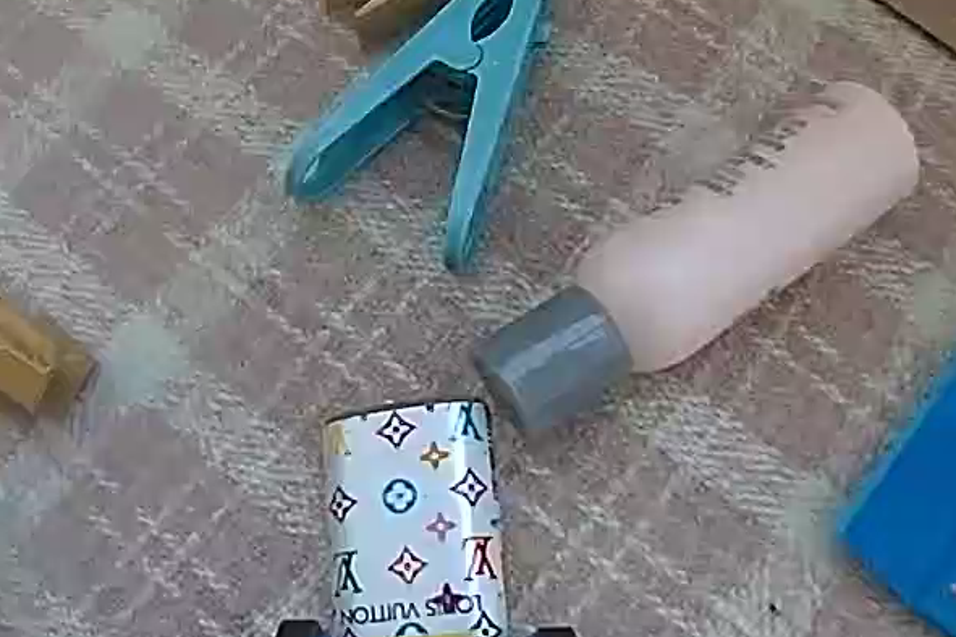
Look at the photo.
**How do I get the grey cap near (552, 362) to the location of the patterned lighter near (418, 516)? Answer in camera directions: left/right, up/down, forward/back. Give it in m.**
left 0.02; down 0.02; back 0.00

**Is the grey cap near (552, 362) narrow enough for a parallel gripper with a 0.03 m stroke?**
yes

